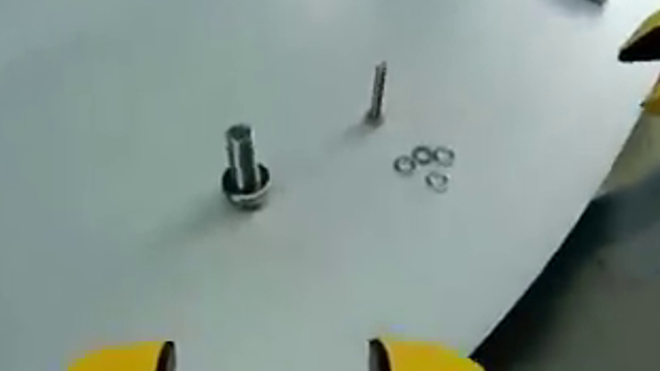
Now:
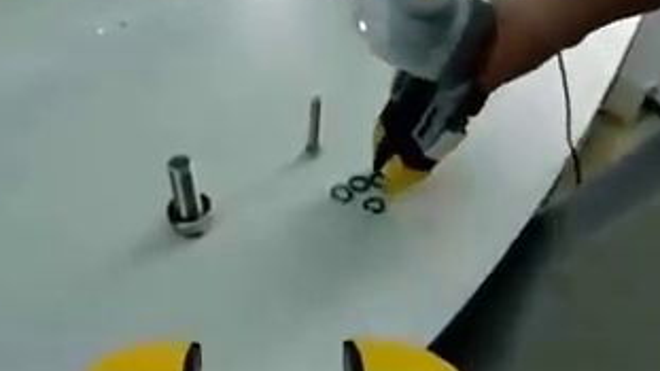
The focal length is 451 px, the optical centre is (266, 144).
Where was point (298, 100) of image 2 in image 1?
[357, 65]
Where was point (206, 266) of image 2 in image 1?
[264, 241]
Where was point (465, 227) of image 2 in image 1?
[527, 208]
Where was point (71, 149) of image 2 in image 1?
[114, 110]
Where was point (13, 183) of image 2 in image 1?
[53, 147]
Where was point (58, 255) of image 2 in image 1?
[103, 226]
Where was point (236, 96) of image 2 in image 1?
[290, 55]
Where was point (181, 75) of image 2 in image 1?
[231, 30]
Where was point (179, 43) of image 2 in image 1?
out of view
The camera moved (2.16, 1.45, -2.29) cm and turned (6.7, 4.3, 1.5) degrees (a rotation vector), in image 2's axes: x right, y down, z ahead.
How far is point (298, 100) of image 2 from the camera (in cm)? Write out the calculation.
Match in image 1: (357, 65)
Lens distortion: small
With the camera's turn undone = (357, 65) rotated by (-6.7, -4.3, -1.5) degrees = (320, 117)
Parallax in x = 320 − 298 = 22 px
Pixels from centre = 320 − 266 = 54 px
Depth = (focal length × move right − pixels from centre × move ahead) / parallax = (451 × 2.16 − 54 × (-2.29)) / 22 = (974.16 − (-123.66)) / 22 = 1097.82 / 22 = 49.9 cm
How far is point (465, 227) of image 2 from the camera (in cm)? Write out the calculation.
Match in image 1: (527, 208)
Lens distortion: too large to triangulate
Estimated depth ≈ 35.4 cm
